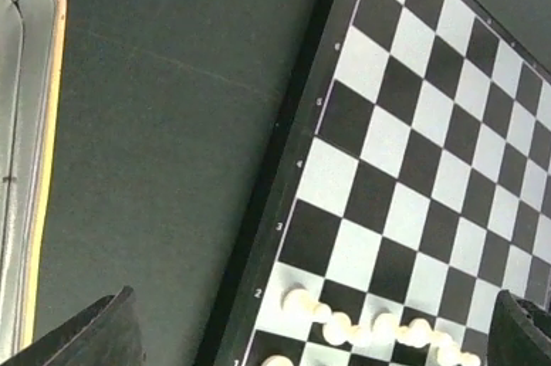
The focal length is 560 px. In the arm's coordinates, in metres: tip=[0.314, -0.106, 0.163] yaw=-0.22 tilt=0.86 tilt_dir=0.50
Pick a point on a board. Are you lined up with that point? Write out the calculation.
Board: at (415, 187)
Where the gripper would land, going straight down: (56, 244)
Offset right in the image ≈ 0.191 m
Offset up in the image ≈ 0.021 m
Image right, in the arm's axes = (cos(yaw), sin(yaw)) = (cos(-0.22), sin(-0.22)) = (0.976, -0.218)
Image up, in the arm's axes = (-sin(yaw), cos(yaw)) = (0.218, 0.976)
Move = offset right × image right + offset up × image up = 0.191 × (0.976, -0.218) + 0.021 × (0.218, 0.976) = (0.191, -0.021) m
Target = tip + move = (0.314, -0.106) + (0.191, -0.021) = (0.505, -0.127) m
Length of the move = √(0.191² + (-0.021)²) = 0.192 m
Lined up (within 0.02 m)? 0.192 ≥ 0.02, so no
